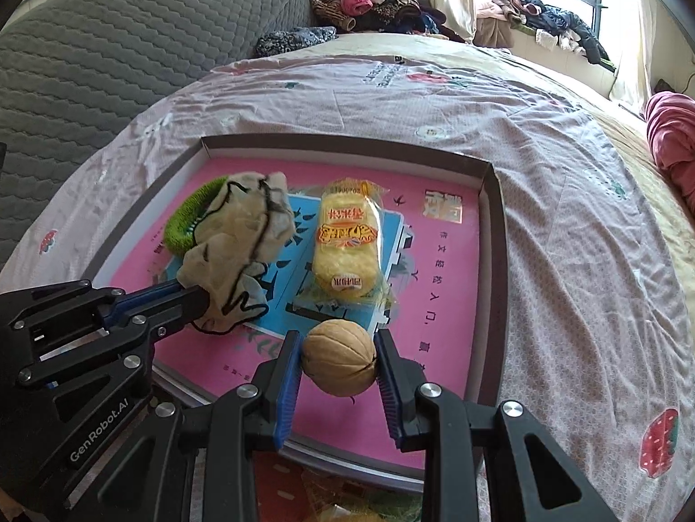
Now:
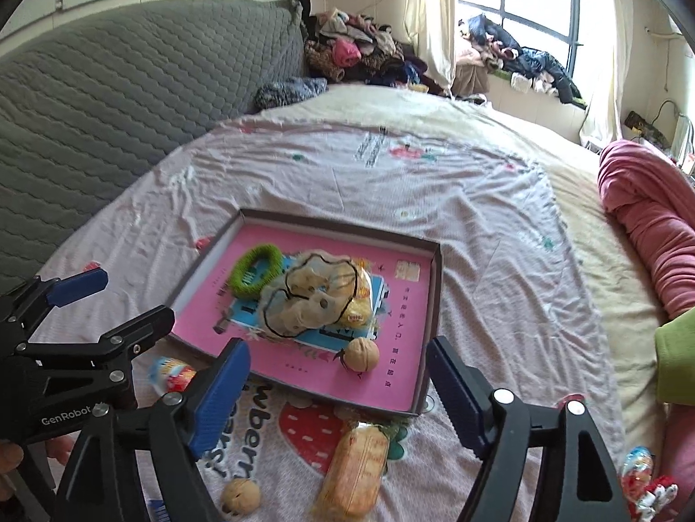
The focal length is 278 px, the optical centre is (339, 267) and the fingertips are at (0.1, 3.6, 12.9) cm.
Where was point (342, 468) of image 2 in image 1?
out of view
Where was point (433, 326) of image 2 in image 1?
[495, 300]
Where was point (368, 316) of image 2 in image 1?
[373, 280]
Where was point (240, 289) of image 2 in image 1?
[175, 241]
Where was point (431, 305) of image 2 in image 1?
[487, 258]
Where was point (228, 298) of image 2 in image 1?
[165, 257]
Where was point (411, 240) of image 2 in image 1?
[446, 159]
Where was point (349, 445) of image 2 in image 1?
out of view
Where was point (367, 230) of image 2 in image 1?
[377, 144]
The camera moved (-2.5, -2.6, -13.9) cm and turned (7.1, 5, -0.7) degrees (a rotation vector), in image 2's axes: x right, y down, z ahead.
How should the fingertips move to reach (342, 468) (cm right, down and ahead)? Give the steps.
Same point in image 1: out of view, so can't triangulate
Depth ≈ 17.5 cm
Right of the camera ≈ 0.2 cm
Down from the camera ≈ 15.6 cm
From the fingertips = (right, down, depth) − fingertips = (0.2, 15.6, 17.5) − (0.1, 3.6, 12.9) = (0.1, 12.0, 4.6) cm
Is that point where the fingertips would close? no
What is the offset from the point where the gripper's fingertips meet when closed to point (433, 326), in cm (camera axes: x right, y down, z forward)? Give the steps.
Same point in image 1: (495, 300)
Lens distortion: too large to triangulate
Depth ≈ 27.7 cm
Right of the camera ≈ 9.9 cm
Down from the camera ≈ 6.3 cm
From the fingertips = (right, down, depth) − fingertips = (9.9, 6.3, 27.7) − (0.1, 3.6, 12.9) = (9.8, 2.7, 14.8) cm
Is that point where the fingertips would close? no
